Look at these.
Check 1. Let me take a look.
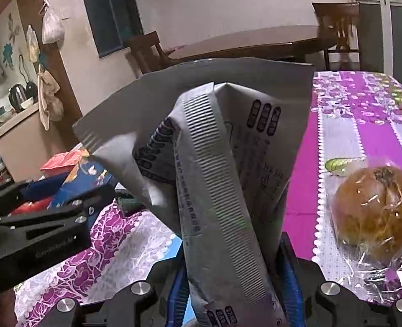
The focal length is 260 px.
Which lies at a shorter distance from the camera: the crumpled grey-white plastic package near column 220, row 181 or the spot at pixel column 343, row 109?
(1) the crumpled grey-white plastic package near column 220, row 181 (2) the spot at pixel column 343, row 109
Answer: 1
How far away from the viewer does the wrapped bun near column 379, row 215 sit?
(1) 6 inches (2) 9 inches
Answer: 1
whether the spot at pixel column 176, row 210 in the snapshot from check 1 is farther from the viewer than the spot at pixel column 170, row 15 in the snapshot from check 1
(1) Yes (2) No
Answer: 2
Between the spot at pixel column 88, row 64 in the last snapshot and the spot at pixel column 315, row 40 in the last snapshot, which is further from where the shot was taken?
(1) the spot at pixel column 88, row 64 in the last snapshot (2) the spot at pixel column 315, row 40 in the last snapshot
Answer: 1
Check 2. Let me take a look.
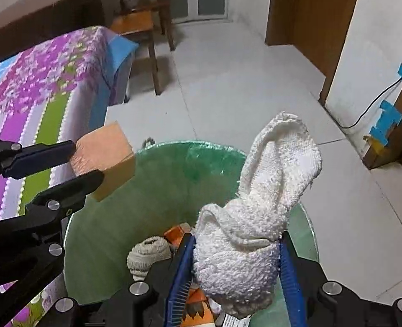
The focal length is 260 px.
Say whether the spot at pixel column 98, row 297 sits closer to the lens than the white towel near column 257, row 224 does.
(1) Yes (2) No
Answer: 2
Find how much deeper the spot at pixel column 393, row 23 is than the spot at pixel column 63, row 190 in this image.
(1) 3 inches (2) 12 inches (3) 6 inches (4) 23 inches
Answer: 4
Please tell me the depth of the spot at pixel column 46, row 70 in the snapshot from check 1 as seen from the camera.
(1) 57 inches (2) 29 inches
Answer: 1
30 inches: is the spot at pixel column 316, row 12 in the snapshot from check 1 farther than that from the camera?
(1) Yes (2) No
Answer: 1
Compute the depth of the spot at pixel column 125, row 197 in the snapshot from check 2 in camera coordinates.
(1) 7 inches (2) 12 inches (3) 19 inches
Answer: 2
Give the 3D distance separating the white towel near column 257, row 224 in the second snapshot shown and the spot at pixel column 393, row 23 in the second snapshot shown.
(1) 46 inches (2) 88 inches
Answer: 1
